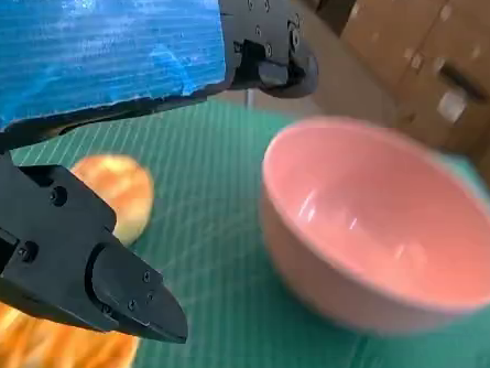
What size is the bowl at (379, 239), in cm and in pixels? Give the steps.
Real span ~ 17.1 cm
Edge pixels: (276, 136), (458, 315)
Apparent span = sqrt((458 - 276)**2 + (315 - 136)**2) = 255 px
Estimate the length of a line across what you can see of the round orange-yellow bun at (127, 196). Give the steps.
Real span ~ 6.6 cm
Edge pixels: (99, 155), (146, 225)
Apparent span = sqrt((146 - 99)**2 + (225 - 155)**2) = 84 px
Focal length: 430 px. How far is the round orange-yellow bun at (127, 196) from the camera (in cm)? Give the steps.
Depth = focal length * real span / apparent span = 430 * 6.6 / 84 = 33.8 cm
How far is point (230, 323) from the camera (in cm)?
31.0
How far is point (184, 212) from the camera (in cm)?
37.8
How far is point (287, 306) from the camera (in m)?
0.333
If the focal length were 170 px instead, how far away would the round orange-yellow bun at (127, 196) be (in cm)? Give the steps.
Depth = focal length * real span / apparent span = 170 * 6.6 / 84 = 13.4 cm
